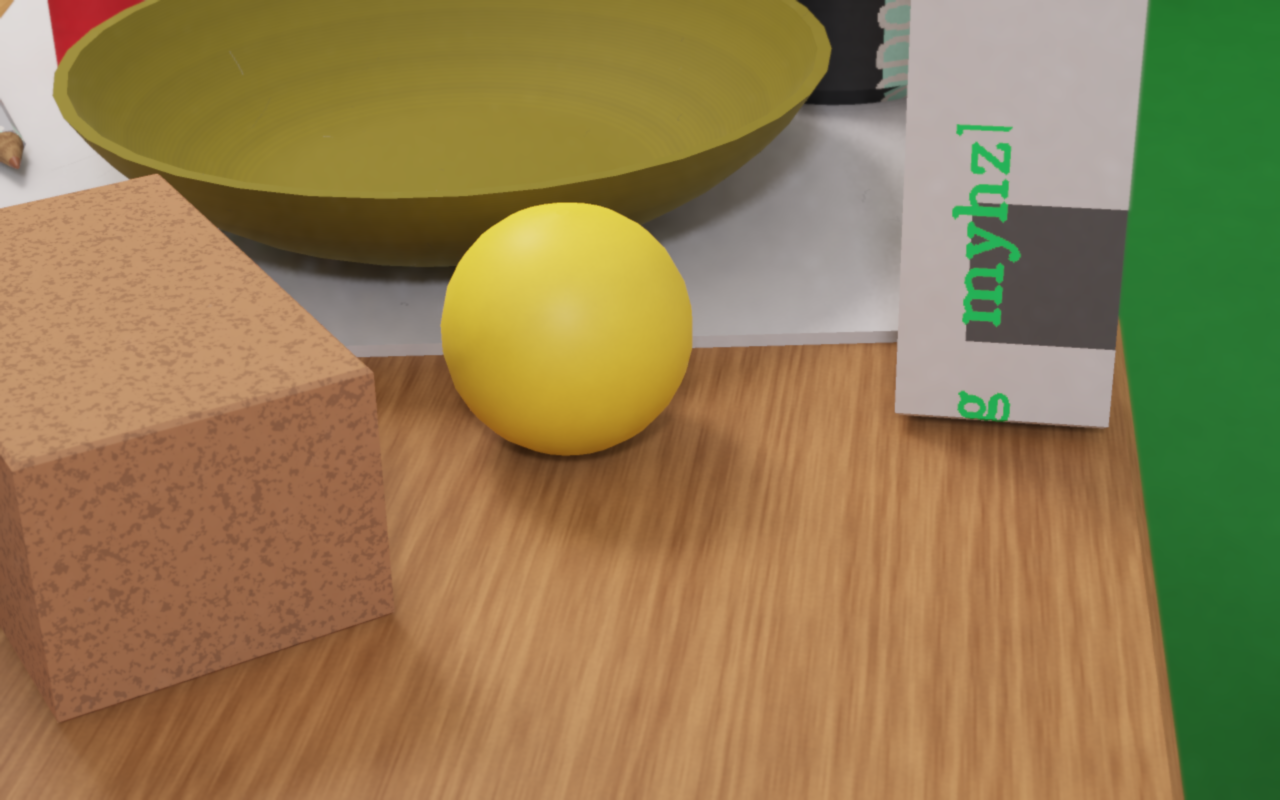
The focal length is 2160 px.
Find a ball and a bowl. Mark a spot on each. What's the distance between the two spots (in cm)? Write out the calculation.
Ball: at (567, 328), depth ≈ 35.8 cm
Bowl: at (434, 110), depth ≈ 52.3 cm
Difference across the image ≈ 7.0 cm
Depth difference = 52.3 − 35.8 = 16.5 cm
Straight-line distance = √(difference across the image² + depth difference²) = √(7.0² + 16.5²) = 17.9 cm
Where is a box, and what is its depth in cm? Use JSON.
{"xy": [171, 453], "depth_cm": 30.8}
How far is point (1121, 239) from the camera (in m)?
0.37
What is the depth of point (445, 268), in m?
0.45
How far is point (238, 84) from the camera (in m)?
0.51
